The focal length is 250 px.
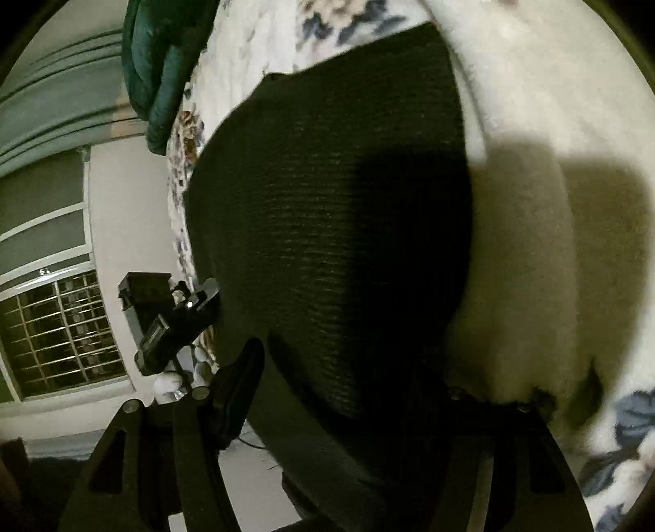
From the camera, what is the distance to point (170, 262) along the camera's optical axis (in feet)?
3.57

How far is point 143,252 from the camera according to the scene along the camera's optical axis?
101.9cm

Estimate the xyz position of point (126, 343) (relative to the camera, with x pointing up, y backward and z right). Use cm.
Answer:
(-39.3, -111.6, -118.5)

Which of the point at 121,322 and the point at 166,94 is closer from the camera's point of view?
the point at 166,94

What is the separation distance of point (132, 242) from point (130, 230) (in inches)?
2.50

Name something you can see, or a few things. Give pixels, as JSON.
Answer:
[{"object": "dark green cloth", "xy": [160, 61]}, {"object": "barred window", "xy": [62, 327]}]

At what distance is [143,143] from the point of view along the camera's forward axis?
0.87 m

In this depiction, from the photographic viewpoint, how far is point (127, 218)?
0.93 m

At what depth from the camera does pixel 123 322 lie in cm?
109.2

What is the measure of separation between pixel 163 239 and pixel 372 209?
128.5 cm

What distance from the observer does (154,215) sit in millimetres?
1003

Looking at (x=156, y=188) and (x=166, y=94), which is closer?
(x=166, y=94)

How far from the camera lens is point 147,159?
912 mm

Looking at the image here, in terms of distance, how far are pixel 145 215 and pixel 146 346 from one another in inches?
42.77

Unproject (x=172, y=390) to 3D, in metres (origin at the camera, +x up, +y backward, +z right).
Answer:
(-0.157, -0.275, -0.210)

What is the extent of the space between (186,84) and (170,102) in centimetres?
11.3

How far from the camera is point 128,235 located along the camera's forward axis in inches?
37.81

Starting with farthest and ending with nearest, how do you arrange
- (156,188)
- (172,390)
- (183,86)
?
(156,188) → (183,86) → (172,390)
